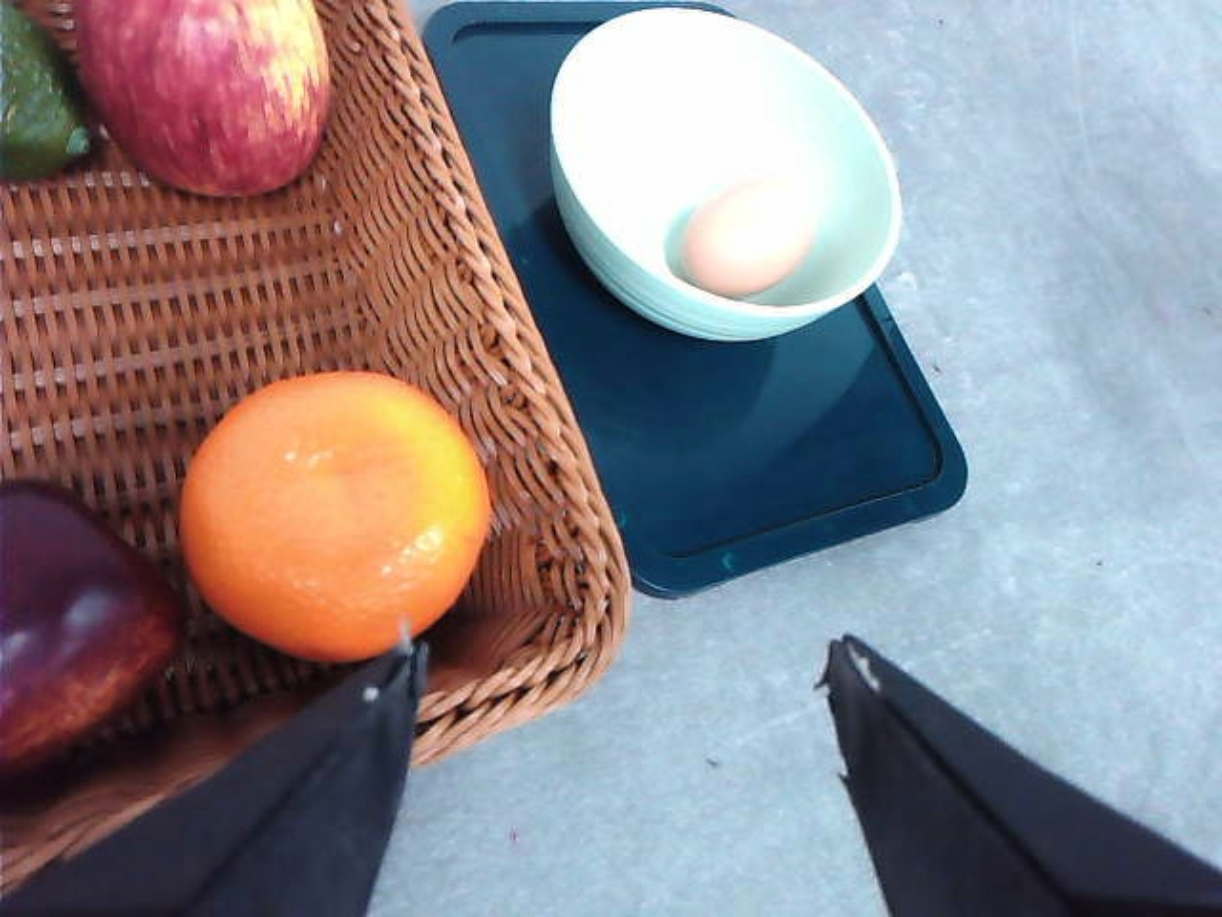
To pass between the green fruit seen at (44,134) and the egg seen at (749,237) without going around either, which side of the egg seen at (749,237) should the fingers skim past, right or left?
Left

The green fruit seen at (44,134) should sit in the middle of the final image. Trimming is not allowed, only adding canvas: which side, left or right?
Left

